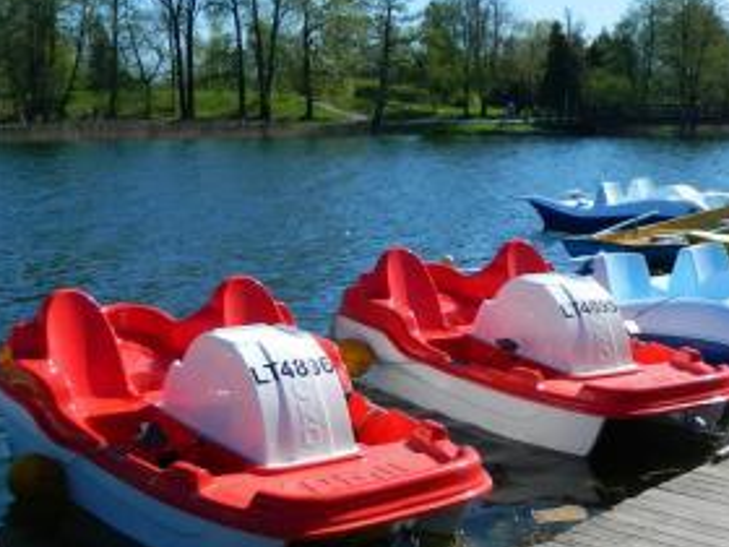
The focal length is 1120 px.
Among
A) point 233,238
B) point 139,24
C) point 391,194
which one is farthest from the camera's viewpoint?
point 139,24

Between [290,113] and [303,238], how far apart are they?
53846 millimetres

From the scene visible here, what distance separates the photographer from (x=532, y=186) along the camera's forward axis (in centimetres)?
4359

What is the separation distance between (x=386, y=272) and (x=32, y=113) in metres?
65.0

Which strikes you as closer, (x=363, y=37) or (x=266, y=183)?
(x=266, y=183)

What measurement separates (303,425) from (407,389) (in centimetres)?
396

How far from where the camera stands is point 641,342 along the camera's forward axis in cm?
1084

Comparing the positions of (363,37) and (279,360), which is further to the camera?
(363,37)

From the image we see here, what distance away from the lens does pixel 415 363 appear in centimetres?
1093

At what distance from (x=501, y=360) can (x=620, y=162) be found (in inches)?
1841

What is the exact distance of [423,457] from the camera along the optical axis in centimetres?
725

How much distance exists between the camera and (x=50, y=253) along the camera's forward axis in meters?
24.8

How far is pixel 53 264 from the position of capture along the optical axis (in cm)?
2337

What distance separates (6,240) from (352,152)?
3442cm

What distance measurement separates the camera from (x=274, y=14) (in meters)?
72.9

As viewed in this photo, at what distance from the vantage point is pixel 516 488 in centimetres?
919

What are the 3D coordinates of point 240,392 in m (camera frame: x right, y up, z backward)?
(-0.79, -0.76, -7.25)

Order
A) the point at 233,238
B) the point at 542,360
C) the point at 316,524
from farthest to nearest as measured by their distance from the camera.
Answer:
1. the point at 233,238
2. the point at 542,360
3. the point at 316,524

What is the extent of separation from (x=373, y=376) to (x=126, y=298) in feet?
31.4

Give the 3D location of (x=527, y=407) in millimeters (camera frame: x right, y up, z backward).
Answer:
(1416, -1166, -9628)

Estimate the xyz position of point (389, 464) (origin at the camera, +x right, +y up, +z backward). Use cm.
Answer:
(16, -122, -712)

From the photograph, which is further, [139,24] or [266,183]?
[139,24]

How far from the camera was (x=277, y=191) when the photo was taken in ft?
127
